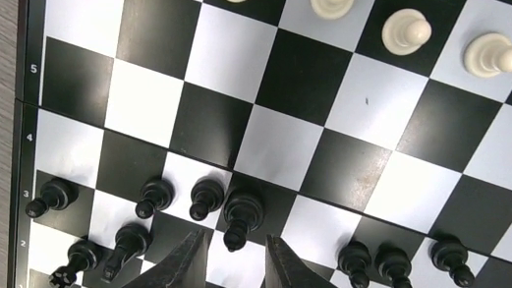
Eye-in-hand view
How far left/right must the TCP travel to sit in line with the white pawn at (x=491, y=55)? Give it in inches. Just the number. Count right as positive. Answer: 3.5
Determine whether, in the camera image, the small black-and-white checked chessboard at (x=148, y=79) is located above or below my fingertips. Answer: Above
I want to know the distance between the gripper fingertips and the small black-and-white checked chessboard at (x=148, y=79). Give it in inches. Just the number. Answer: 3.1
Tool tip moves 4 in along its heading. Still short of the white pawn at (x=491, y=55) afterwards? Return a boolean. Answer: False
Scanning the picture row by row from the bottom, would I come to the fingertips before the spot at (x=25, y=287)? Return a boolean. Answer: False
